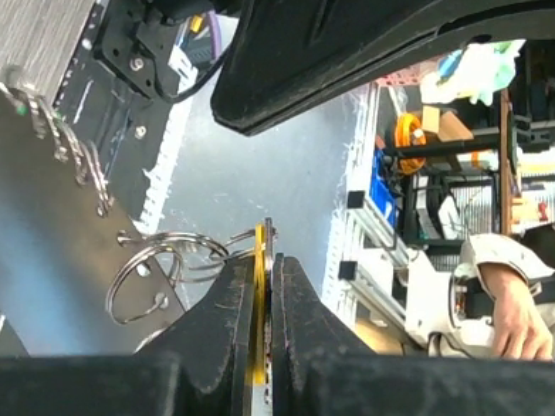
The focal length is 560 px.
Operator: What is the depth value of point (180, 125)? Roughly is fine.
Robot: 51 cm from the camera.
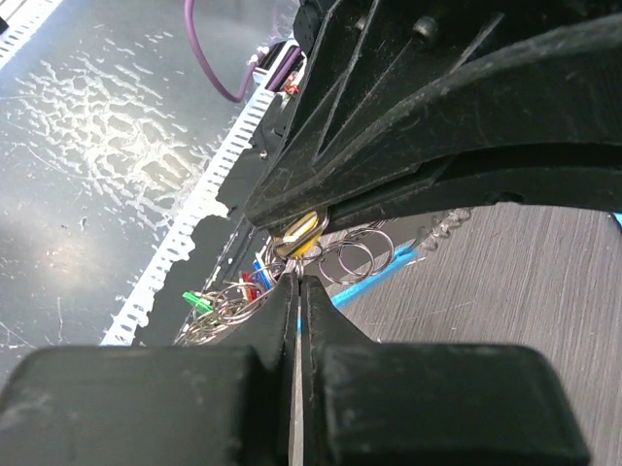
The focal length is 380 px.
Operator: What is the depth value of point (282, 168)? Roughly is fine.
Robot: 13 cm from the camera.
